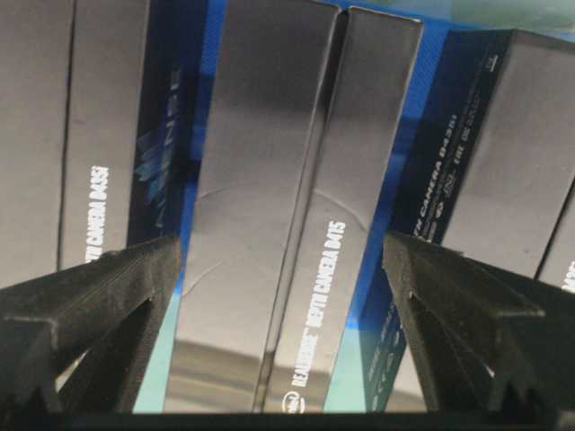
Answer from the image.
The point at column 224, row 321 lies at roughly 7.6 inches from the camera.
In camera coordinates, the point at column 55, row 229 has a depth of 7.3 inches.
The point at column 228, row 137 is at a depth of 6.9 inches.
The distance separating the point at column 224, row 321 and the point at column 255, row 197 is roughly 1.7 inches.
Between the point at column 92, row 73 and the point at column 421, row 317, the one lying at greater depth is the point at column 92, row 73.
